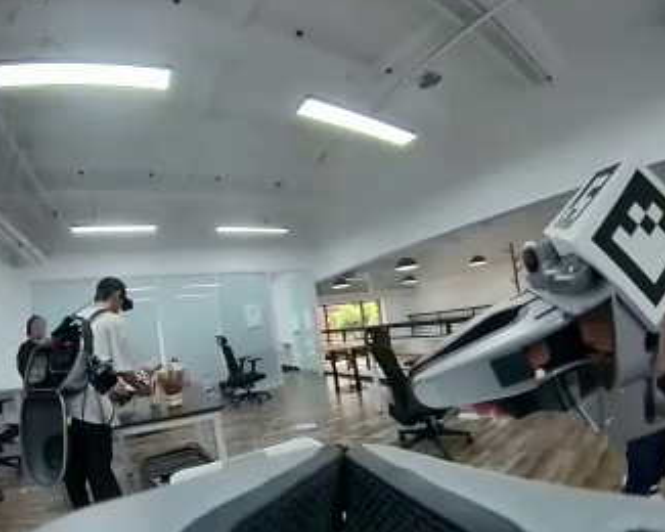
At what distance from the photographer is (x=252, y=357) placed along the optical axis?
535.6cm

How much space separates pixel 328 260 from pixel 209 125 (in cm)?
341.3

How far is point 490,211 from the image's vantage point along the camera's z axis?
11.196 feet

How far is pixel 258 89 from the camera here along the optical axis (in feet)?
9.822

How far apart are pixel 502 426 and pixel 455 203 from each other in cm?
269.7

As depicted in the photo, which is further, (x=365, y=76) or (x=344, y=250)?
(x=344, y=250)

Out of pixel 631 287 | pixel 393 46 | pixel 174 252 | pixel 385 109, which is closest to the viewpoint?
pixel 631 287

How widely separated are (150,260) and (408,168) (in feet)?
14.614

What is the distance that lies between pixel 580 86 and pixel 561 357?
12.322 ft

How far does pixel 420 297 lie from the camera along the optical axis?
570.0cm

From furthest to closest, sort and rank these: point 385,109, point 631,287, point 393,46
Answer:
point 385,109, point 393,46, point 631,287

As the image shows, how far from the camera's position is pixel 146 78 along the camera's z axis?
1635 millimetres

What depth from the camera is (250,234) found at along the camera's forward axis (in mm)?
5883

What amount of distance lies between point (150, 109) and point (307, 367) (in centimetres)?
465.5

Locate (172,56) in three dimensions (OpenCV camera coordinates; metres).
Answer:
(-1.408, -1.888, 2.344)

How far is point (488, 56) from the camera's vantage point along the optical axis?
256.0 cm

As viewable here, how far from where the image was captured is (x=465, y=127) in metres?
3.549

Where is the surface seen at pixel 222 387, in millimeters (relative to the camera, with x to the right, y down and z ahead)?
(-1927, 2077, 4919)

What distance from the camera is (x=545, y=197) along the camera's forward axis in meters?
2.864

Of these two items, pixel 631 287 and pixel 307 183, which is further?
pixel 307 183

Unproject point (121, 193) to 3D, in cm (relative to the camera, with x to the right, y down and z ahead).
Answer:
(-328.1, -119.2, 431.7)

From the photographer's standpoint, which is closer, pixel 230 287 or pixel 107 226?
pixel 107 226

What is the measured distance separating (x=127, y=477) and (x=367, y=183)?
16.478 ft
